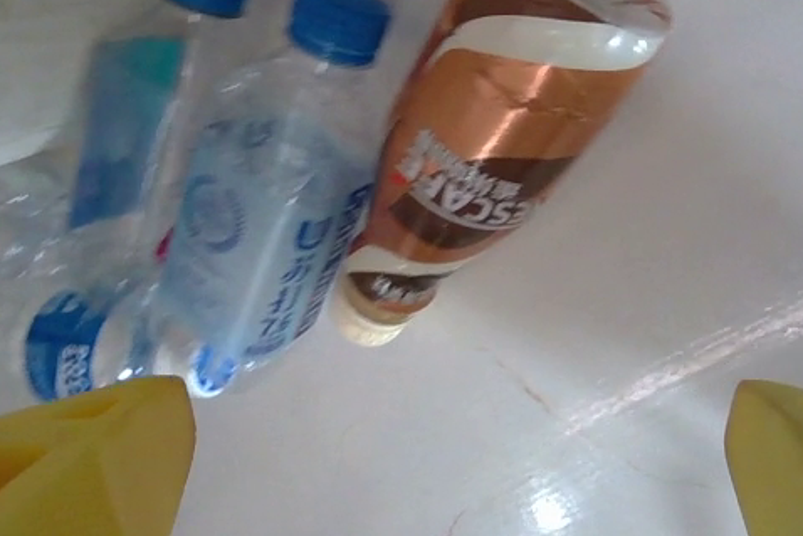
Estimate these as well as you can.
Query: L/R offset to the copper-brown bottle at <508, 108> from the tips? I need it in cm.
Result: right: 1.2 centimeters
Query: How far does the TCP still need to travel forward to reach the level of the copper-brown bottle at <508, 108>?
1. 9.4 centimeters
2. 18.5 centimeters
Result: 1
